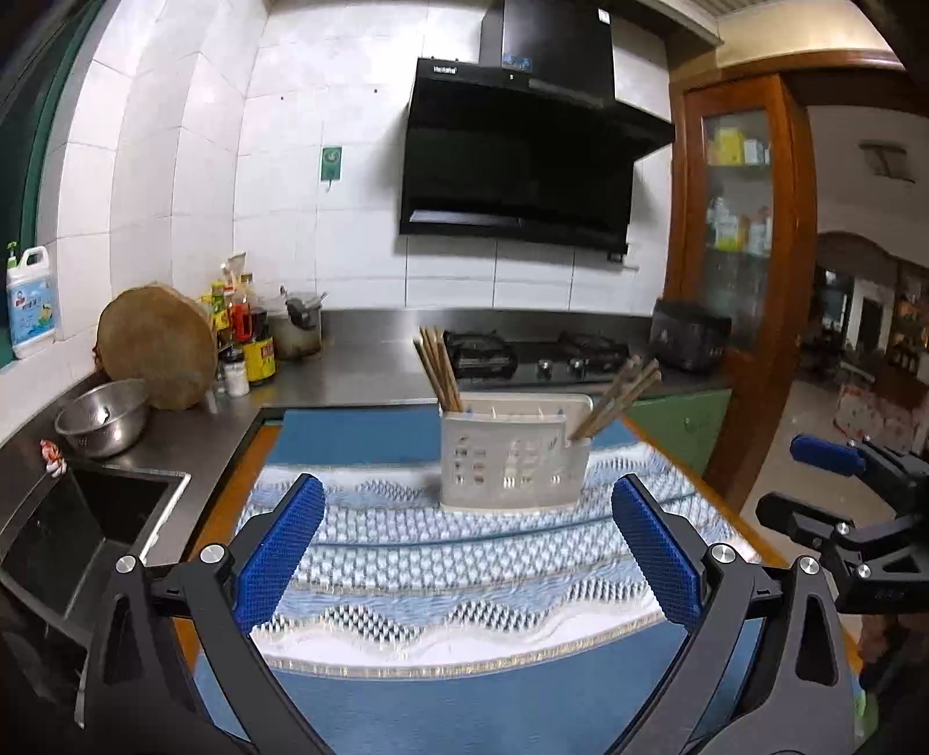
Determine whether the white slotted utensil holder is wider than 240 millimetres. (yes/no) No.
distance from camera to the white slotted utensil holder? Use a full sentence. Measured from the camera, the white slotted utensil holder is 417 millimetres away.
Work out how far the round wooden board is from the camera's viewpoint. Use a full sentence. The depth of the round wooden board is 607 millimetres.
